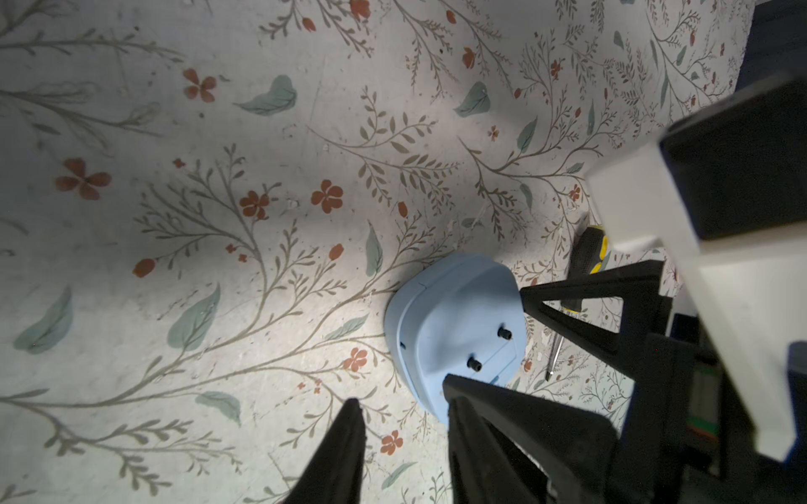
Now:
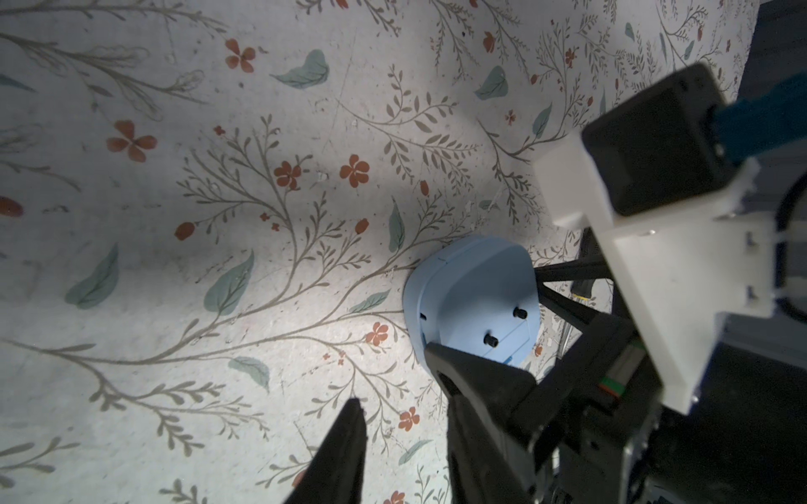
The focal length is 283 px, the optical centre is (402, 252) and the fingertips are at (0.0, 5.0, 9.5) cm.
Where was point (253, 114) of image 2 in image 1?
[216, 144]
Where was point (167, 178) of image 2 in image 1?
[123, 215]
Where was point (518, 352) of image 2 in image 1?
[506, 370]
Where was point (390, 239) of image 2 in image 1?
[367, 263]
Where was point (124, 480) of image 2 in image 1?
out of view
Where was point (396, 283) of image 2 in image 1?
[375, 307]
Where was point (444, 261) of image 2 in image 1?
[424, 285]
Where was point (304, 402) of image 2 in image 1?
[278, 433]
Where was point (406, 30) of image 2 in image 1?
[380, 50]
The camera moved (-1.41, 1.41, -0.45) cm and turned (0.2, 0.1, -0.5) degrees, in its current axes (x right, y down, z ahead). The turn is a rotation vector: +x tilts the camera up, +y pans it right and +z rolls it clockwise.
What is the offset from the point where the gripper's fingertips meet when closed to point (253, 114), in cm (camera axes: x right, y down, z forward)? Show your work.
Same point in image 1: (216, 144)
Lens distortion: small
With the camera's turn undone = (216, 144) rotated by (-0.2, -0.1, 0.5) degrees = (216, 143)
Disparity in x = 216 - 253 = -37 px
Pixels from centre = 216 - 402 = -186 px
Depth = (focal length × move right - pixels from centre × move ahead) / disparity = (283 × (-1.41) - (-186) × (-0.45)) / (-37) = (-399.03 - 83.7) / (-37) = -482.73 / (-37) = 13.0 cm
Right of the camera ≈ -6.8 cm
Down from the camera ≈ -6.0 cm
From the fingertips = (right, down, depth) - fingertips = (-6.8, -6.0, 13.0) - (0.0, 5.0, 9.5) = (-6.8, -11.0, 3.5) cm
Between the fingers? no
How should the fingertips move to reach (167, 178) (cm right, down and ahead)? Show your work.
Same point in image 1: (123, 215)
Lens distortion: small
With the camera's turn undone = (123, 215) rotated by (-0.2, -0.1, 0.5) degrees = (122, 214)
Disparity in x = 122 - 167 = -45 px
Pixels from centre = 122 - 402 = -280 px
Depth = (focal length × move right - pixels from centre × move ahead) / disparity = (283 × (-1.41) - (-280) × (-0.45)) / (-45) = (-399.03 - 126) / (-45) = -525.03 / (-45) = 11.7 cm
Right of the camera ≈ -9.7 cm
Down from the camera ≈ -2.9 cm
From the fingertips = (right, down, depth) - fingertips = (-9.7, -2.9, 11.7) - (0.0, 5.0, 9.5) = (-9.7, -7.9, 2.2) cm
Between the fingers? no
